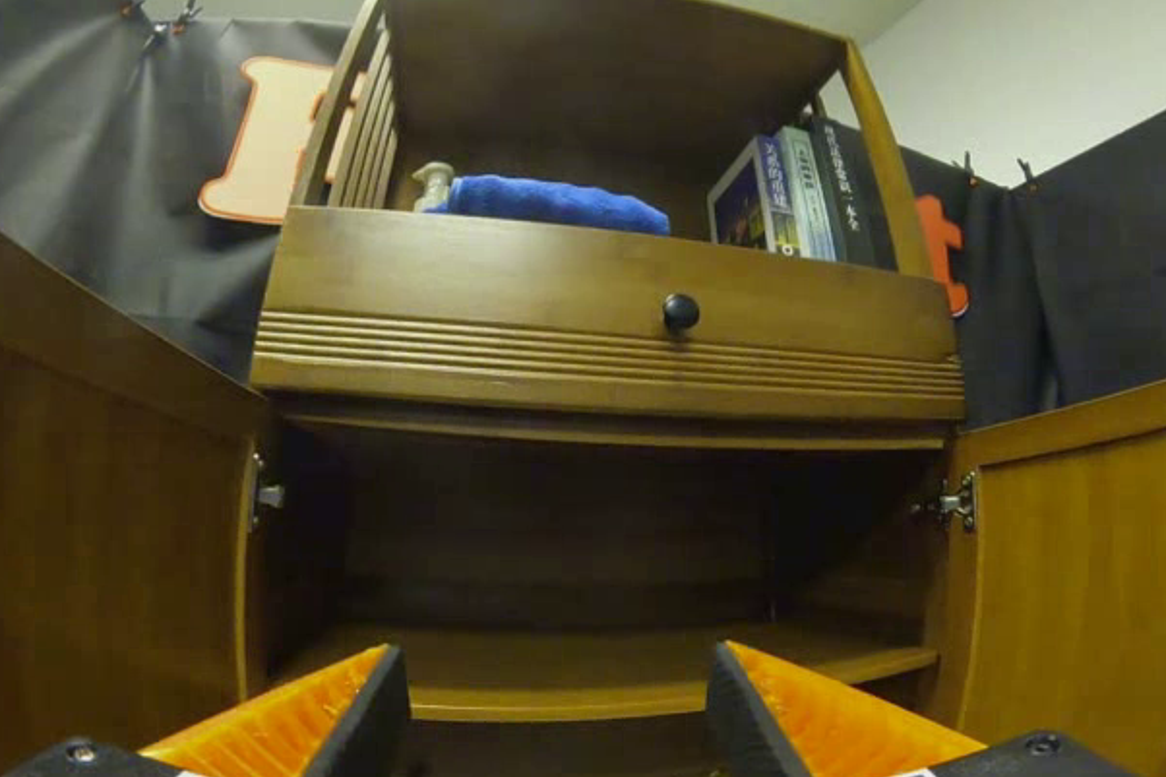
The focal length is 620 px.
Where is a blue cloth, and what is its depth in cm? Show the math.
Position in the image: (496, 196)
Opposite edges: (452, 192), (662, 214)
Span in pixels = √((662 - 452)² + (214 - 192)²) = 211 px
Actual span ≈ 16.7 cm
Distance = focal length · actual span / span in pixels = 620 · 16.7 / 211 = 49.1 cm
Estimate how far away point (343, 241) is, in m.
0.394
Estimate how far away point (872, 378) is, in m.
0.434
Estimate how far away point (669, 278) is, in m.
0.431
